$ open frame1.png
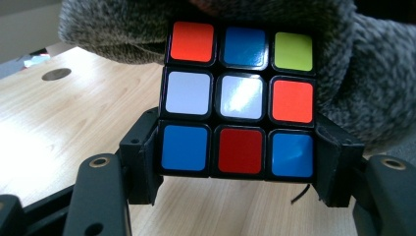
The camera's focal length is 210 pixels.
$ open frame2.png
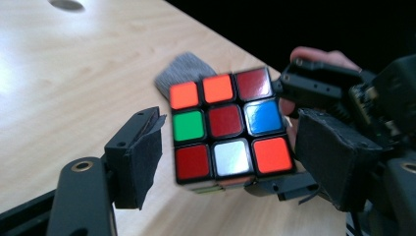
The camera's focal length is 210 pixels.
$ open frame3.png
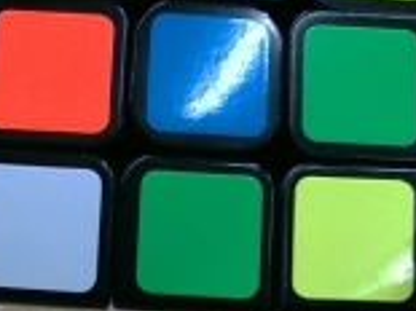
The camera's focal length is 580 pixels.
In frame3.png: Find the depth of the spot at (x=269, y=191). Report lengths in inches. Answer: About 3.2 inches.
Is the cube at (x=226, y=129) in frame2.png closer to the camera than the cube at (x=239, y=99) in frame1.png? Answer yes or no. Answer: No.
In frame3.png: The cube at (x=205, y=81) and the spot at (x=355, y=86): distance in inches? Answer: About 0.8 inches.
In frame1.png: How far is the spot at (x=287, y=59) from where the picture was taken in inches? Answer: About 3.5 inches.
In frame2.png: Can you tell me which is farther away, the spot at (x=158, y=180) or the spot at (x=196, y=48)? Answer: The spot at (x=196, y=48).
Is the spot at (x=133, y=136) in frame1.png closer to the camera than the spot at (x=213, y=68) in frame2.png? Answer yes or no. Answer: Yes.
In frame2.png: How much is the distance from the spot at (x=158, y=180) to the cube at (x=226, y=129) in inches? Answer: About 3.9 inches.
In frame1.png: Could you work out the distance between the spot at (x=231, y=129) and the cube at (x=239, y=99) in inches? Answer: About 0.5 inches.
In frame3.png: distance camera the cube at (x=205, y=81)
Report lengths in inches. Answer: About 3.2 inches.
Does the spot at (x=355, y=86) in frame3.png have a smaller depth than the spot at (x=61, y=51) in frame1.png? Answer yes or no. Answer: Yes.
